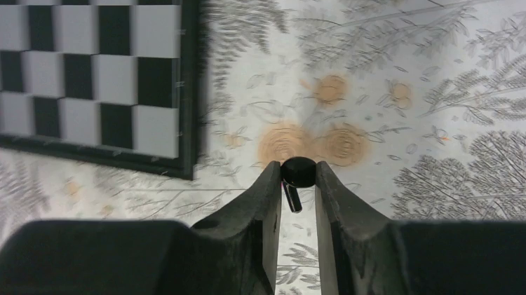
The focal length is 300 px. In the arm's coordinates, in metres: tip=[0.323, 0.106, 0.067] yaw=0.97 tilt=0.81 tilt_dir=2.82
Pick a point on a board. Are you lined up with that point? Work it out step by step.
Board: pixel (97, 28)
Going straight down, the gripper lands at: (298, 167)
Error right in the image ≈ -0.167 m
Error up in the image ≈ 0.087 m
Image right, in the arm's axes = (cos(yaw), sin(yaw)) = (cos(0.97), sin(0.97)) = (0.565, 0.825)
Image up, in the arm's axes = (-sin(yaw), cos(yaw)) = (-0.825, 0.565)
Move = error right × image right + error up × image up = -0.167 × (0.565, 0.825) + 0.087 × (-0.825, 0.565) = (-0.166, -0.089) m
Goal = tip + move = (0.323, 0.106) + (-0.166, -0.089) = (0.157, 0.017) m
Length of the move = √((-0.166)² + (-0.089)²) = 0.188 m
Lined up (within 0.02 m)? 0.188 ≥ 0.02, so no
